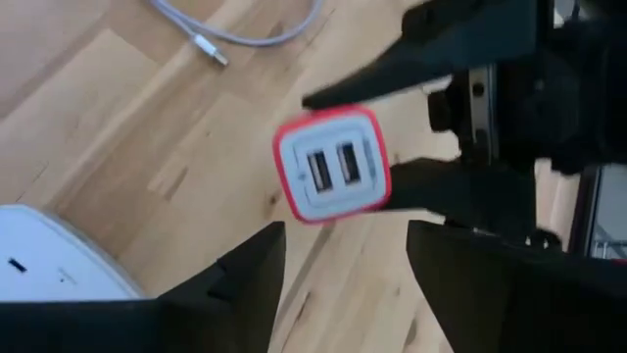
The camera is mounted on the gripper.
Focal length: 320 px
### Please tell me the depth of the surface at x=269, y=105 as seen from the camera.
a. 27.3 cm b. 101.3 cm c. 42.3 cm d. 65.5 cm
a. 27.3 cm

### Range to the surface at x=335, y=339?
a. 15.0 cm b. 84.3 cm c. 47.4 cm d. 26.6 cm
d. 26.6 cm

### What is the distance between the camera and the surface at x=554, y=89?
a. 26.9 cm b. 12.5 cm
b. 12.5 cm

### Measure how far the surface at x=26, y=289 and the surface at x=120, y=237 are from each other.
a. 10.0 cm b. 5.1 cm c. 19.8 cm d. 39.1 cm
b. 5.1 cm

